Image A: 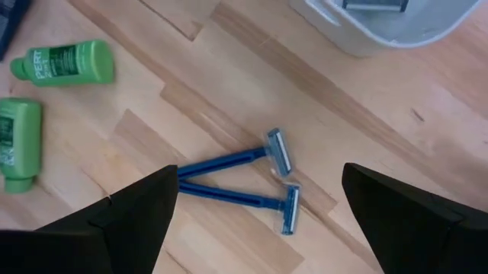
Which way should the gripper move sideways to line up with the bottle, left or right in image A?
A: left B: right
A: left
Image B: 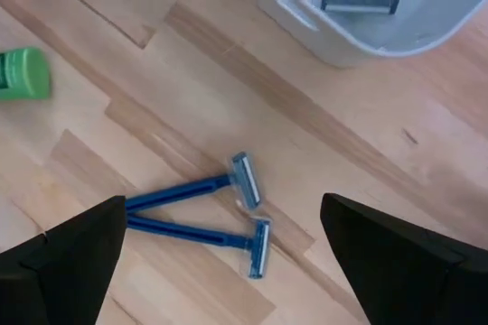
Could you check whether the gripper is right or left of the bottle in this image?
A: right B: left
A: right
